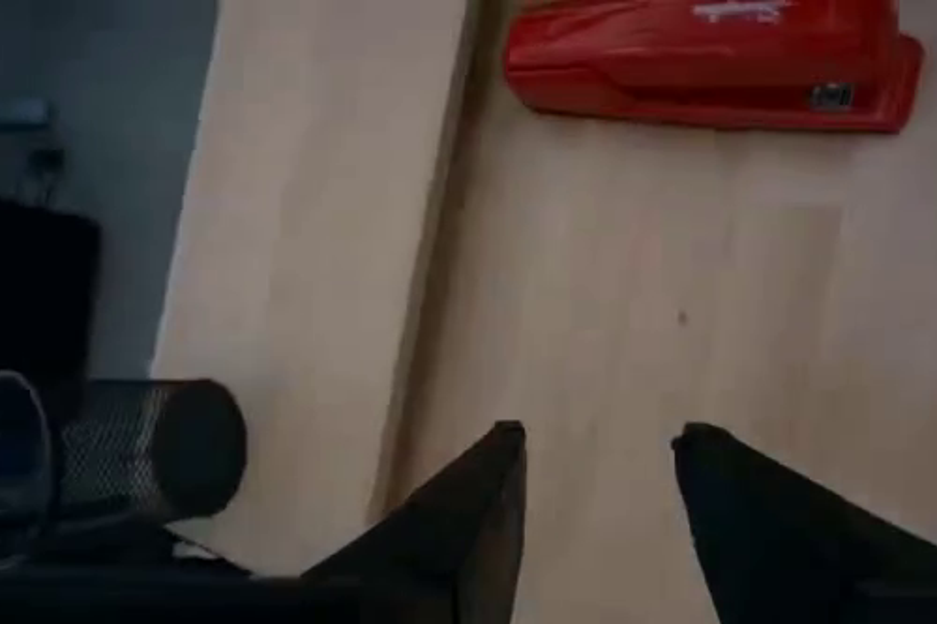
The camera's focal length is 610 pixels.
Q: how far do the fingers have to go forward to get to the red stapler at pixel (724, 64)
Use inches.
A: 6.4 inches
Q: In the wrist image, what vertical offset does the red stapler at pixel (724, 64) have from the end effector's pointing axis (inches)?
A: up by 3.0 inches
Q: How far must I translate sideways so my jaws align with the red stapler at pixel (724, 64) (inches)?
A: right by 2.3 inches
